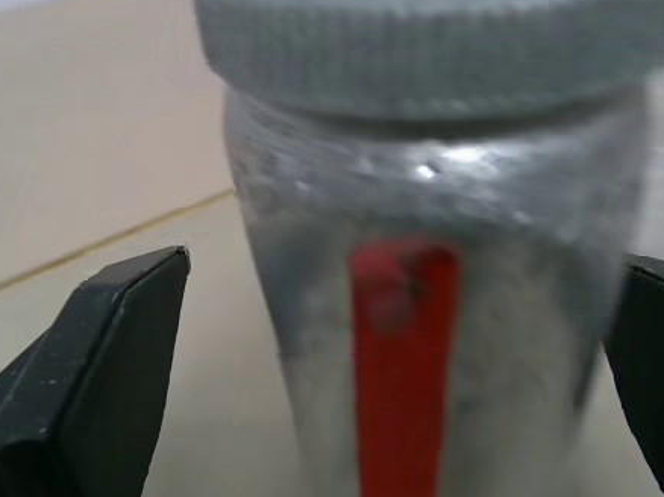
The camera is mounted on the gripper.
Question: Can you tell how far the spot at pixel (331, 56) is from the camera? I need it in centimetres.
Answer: approximately 5.0 cm

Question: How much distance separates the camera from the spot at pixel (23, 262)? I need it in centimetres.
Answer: approximately 20.7 cm

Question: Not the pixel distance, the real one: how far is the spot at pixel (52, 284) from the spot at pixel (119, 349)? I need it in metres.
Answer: approximately 0.144 m

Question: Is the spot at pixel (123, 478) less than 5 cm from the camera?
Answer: no

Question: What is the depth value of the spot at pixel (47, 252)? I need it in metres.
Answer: approximately 0.211 m

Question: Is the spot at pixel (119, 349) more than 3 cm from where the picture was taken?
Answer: yes

